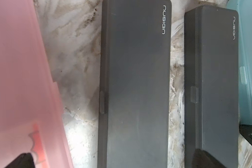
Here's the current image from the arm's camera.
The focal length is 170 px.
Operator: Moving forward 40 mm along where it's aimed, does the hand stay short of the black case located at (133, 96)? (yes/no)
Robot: yes
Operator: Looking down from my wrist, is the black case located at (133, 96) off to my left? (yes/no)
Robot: no
